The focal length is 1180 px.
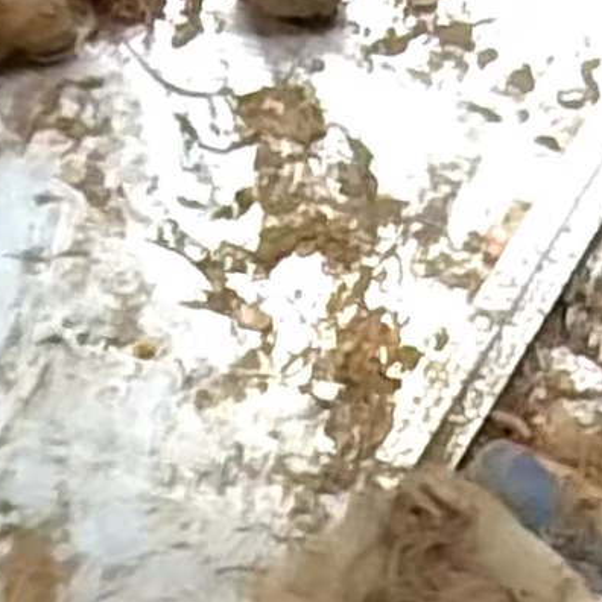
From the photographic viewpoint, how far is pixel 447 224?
0.486m

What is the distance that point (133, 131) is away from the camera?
0.503 metres

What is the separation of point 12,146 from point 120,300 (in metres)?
0.085

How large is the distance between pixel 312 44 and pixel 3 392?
0.193 metres

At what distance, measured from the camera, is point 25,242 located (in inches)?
19.39

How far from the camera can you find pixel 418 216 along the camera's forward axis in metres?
0.488

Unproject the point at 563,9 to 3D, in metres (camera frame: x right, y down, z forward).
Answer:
(0.116, -0.129, 0.508)

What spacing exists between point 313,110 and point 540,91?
9.8cm

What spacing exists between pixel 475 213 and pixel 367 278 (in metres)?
0.053

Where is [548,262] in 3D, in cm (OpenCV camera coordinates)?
(9.0, -1.4, 42.4)

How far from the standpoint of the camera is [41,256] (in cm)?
49.1

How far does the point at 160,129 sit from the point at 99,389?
112 mm

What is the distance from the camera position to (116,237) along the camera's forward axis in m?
0.491

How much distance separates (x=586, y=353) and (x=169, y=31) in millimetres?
225

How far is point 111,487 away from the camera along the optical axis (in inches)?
18.48

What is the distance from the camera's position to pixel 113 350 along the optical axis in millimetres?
482

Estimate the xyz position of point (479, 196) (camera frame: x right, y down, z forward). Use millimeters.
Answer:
(75, -44, 489)

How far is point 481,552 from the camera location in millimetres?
264
